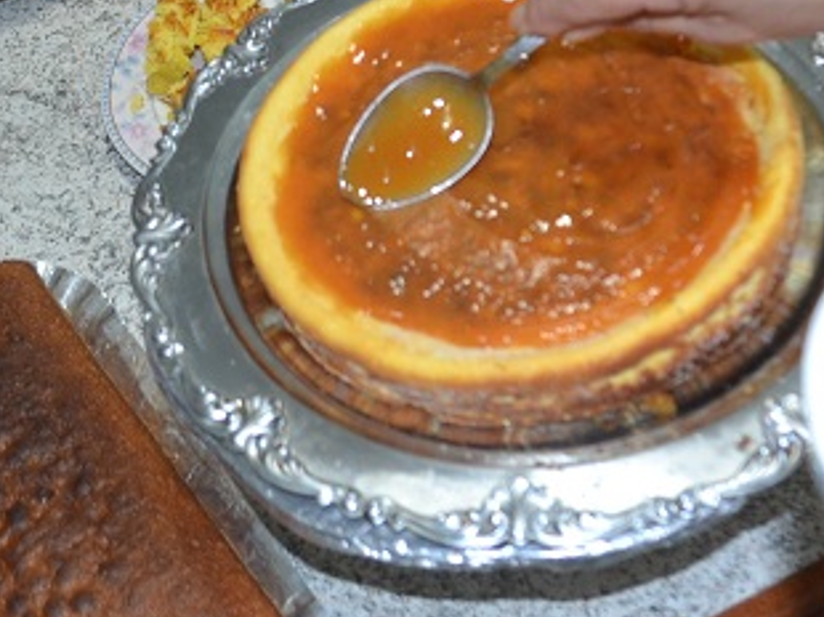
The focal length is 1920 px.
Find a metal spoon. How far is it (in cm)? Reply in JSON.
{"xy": [423, 131], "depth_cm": 84.5}
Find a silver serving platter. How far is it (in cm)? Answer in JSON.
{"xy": [434, 474], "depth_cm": 76.2}
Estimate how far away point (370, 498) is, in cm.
75.5
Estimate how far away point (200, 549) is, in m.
0.786
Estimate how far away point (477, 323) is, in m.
0.782
